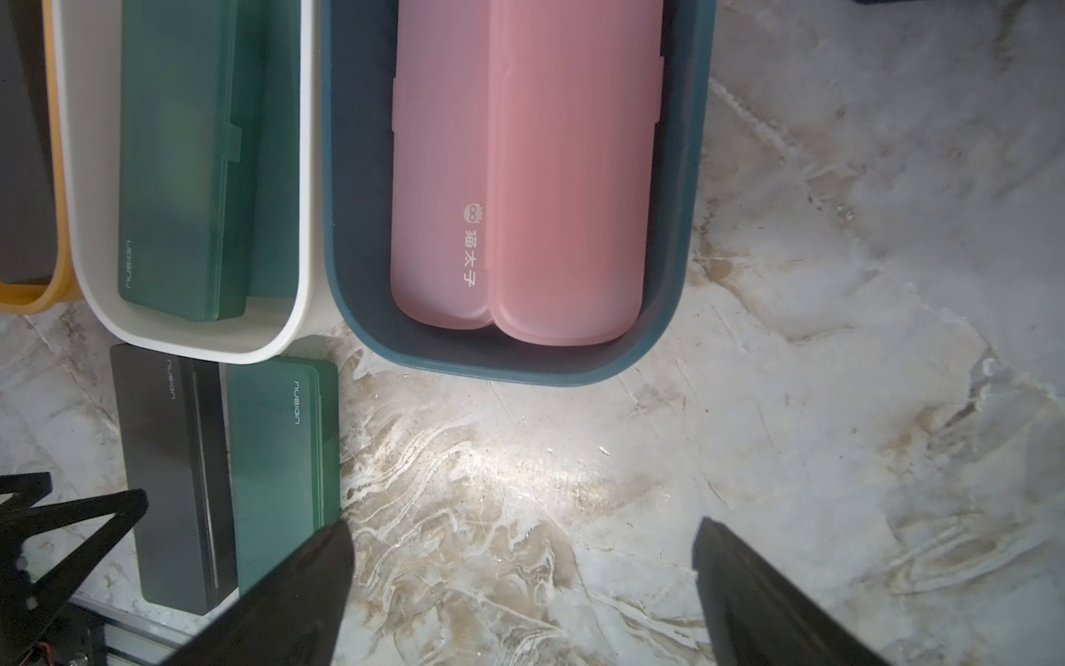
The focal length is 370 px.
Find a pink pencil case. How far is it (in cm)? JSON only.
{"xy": [567, 81], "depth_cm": 15.9}
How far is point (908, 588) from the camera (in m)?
0.201
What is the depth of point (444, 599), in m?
0.267
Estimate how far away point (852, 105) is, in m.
0.183
